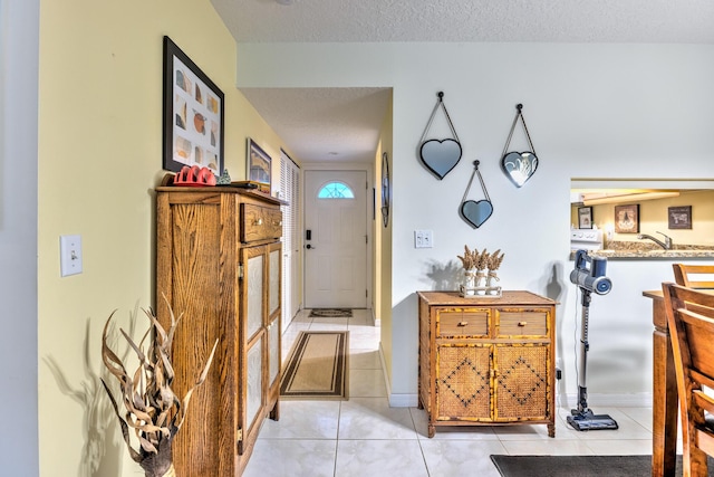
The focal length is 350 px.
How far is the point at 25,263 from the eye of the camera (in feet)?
3.04

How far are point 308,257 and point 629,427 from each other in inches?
156

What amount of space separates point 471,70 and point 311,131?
1623 mm

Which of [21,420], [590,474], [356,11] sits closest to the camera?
[21,420]

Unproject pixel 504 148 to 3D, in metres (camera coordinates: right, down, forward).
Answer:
(0.98, -0.60, 2.35)

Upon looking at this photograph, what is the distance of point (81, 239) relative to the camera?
1087 mm

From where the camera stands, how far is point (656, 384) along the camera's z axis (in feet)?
5.07

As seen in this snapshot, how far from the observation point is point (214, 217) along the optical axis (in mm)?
1449

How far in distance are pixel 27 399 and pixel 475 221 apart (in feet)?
7.33

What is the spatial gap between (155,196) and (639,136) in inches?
115

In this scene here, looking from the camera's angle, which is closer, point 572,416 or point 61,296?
point 61,296

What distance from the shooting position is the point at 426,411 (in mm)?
2174

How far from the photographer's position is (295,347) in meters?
3.44

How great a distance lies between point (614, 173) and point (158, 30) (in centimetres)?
274

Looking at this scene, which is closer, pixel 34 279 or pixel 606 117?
pixel 34 279

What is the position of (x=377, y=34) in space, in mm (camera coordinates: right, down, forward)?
(132, -1307, 2262)

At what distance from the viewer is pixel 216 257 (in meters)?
1.45

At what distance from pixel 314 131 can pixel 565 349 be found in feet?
9.05

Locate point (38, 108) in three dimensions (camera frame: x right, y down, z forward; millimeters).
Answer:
(-841, -342, 933)

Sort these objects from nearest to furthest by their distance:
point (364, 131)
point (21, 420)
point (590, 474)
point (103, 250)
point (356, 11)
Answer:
point (21, 420), point (103, 250), point (590, 474), point (356, 11), point (364, 131)

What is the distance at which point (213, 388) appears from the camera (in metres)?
1.48

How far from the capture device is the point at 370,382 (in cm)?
270

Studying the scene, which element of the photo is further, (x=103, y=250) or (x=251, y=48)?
(x=251, y=48)
